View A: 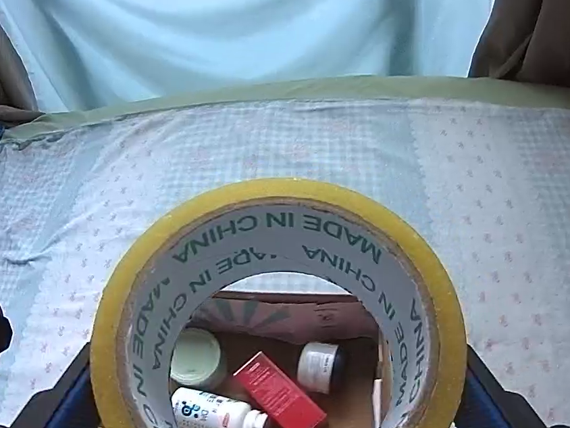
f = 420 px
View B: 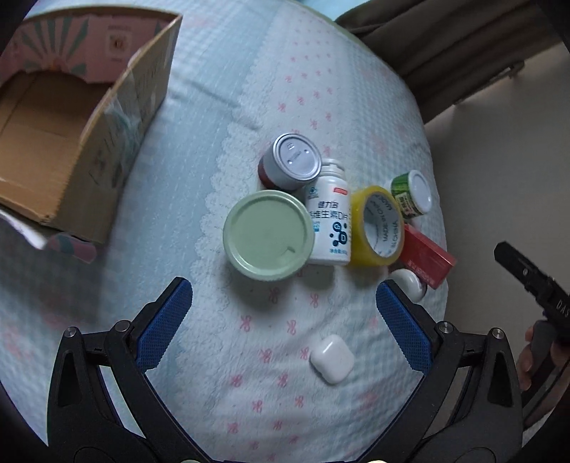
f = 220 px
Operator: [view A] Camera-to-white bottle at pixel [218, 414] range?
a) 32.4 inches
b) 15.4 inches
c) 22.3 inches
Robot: b)
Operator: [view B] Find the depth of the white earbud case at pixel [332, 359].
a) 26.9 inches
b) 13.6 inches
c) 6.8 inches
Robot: c)
